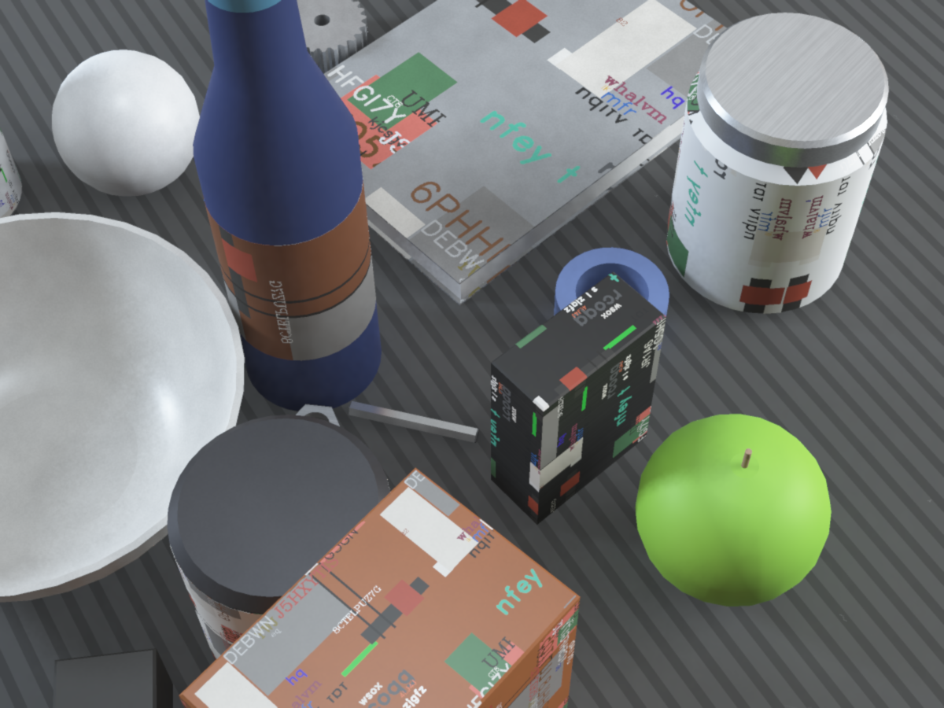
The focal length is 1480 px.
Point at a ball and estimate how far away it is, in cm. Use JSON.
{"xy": [125, 123], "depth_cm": 65.3}
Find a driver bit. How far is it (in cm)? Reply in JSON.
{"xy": [414, 422], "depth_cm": 62.6}
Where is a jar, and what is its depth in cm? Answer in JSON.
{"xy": [775, 160], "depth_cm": 57.9}
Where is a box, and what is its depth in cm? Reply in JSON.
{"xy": [573, 396], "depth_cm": 54.2}
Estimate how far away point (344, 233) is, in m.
0.552
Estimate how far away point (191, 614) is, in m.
0.584
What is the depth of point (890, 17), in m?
0.767
